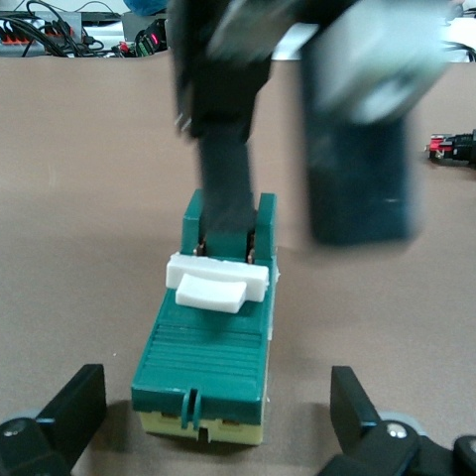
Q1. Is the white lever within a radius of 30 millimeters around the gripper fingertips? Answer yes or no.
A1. no

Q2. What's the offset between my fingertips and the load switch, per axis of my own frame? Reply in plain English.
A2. About 1 millimeter left, 25 millimeters up and 29 millimeters back.

